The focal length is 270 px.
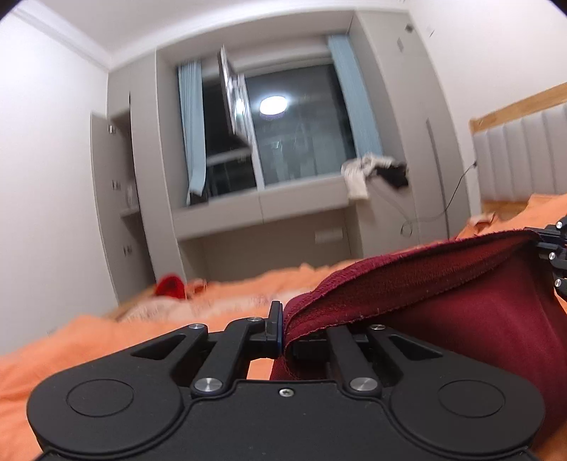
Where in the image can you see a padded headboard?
(521, 149)

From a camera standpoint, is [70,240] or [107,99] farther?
[107,99]

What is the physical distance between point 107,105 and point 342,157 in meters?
2.404

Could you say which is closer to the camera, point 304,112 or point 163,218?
point 163,218

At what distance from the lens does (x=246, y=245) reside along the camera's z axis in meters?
2.386

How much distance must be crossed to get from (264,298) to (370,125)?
1.939 m

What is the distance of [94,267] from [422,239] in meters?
2.454

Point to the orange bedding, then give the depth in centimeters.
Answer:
(106, 340), 52.5 centimeters

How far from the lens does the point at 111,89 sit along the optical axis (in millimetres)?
1729

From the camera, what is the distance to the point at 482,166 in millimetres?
1222

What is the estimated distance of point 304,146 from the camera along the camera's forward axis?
259.0cm

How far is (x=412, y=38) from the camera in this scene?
159.3 cm

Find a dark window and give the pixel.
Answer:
[291,131]

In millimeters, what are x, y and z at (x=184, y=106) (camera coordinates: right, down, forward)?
(-996, -1328, 2151)

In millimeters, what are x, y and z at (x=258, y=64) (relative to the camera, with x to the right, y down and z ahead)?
(-295, -1837, 2224)

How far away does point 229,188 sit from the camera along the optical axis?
101.91 inches

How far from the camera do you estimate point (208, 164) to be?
2.454m

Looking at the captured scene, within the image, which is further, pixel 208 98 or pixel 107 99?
pixel 208 98

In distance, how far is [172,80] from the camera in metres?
2.006

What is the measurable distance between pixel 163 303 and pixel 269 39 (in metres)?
2.493
